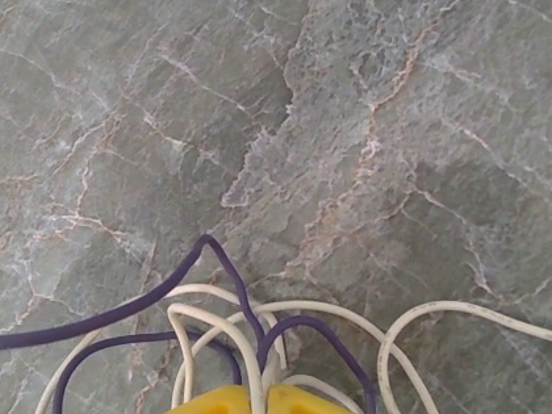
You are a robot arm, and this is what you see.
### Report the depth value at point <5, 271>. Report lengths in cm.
It's roughly 13.9 cm from the lens.

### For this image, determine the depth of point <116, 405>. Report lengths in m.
Maybe 0.128 m.

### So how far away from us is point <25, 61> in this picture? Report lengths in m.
It's about 0.138 m away.

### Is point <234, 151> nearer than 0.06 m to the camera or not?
nope

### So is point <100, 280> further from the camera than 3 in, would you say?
yep

